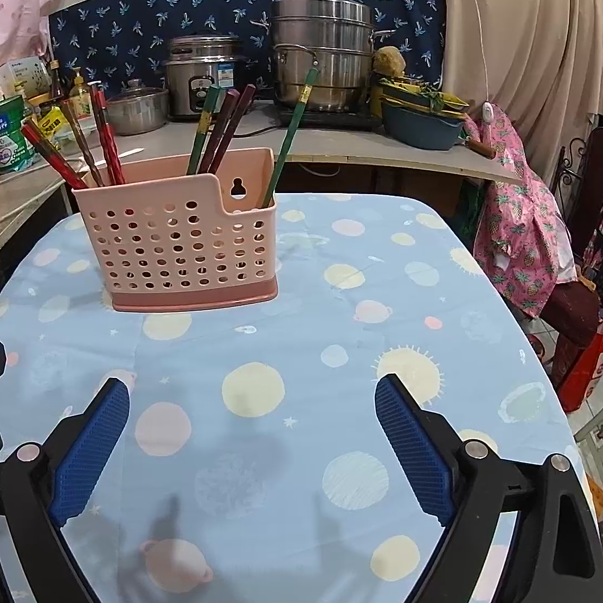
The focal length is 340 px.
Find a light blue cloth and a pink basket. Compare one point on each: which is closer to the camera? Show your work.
Light blue cloth: at (217, 515), depth ≈ 19.5 cm
Pink basket: at (174, 242), depth ≈ 29.9 cm
Comparison: 19.5 < 29.9
Closer to the camera: light blue cloth
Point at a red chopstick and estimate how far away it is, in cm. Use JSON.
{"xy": [219, 156], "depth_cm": 26.0}
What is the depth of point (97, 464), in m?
0.076
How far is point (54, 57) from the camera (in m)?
0.883
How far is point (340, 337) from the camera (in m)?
0.312
